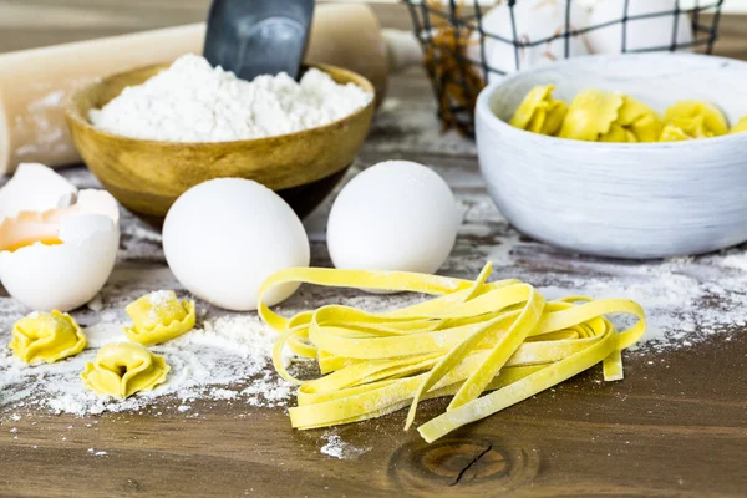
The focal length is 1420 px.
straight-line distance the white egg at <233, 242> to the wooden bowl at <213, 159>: 52 millimetres
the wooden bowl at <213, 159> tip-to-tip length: 122 millimetres
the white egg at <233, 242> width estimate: 52 millimetres
